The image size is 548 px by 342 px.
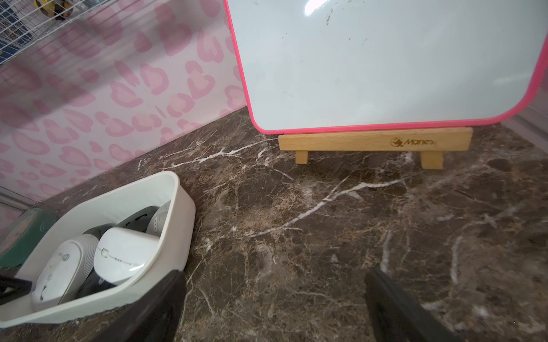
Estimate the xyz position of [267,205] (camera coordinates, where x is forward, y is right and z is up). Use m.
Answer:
(0.277, -0.007, -0.045)

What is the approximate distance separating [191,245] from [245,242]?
0.301ft

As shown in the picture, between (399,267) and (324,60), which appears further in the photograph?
(324,60)

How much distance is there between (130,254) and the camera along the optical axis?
0.24 meters

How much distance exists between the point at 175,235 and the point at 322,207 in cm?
19.3

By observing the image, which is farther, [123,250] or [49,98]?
[49,98]

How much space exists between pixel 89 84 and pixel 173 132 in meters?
0.19

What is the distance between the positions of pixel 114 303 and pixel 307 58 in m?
0.36

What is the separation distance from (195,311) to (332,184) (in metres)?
0.22

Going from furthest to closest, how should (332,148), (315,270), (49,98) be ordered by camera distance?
1. (49,98)
2. (332,148)
3. (315,270)

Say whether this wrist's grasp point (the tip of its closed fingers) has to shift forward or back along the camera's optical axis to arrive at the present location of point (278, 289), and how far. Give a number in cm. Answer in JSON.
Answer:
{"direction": "forward", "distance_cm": 11.3}

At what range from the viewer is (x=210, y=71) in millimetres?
440

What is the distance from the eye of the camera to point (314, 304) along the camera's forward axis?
189 millimetres

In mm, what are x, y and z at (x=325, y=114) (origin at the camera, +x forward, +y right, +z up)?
(235, 66, 66)

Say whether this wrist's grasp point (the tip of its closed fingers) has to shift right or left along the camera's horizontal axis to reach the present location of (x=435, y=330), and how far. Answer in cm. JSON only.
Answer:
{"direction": "right", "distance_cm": 5.1}

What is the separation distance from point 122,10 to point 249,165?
358 millimetres

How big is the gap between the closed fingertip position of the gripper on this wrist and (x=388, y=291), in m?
0.05

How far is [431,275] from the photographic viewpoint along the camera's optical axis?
0.17m

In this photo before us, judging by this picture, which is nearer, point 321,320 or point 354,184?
point 321,320

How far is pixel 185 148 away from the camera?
45.4 centimetres

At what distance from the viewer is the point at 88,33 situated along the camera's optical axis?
14.56 inches

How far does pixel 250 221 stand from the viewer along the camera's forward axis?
272 millimetres

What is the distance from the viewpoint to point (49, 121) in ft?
1.54

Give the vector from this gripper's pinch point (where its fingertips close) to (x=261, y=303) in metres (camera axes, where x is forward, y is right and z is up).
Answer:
(0.112, -0.012, -0.083)

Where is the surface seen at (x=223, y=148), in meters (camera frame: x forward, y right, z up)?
(0.397, -0.100, 0.045)

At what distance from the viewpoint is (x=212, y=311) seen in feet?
0.73

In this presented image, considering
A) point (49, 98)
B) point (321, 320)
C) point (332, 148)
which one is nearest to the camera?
point (321, 320)
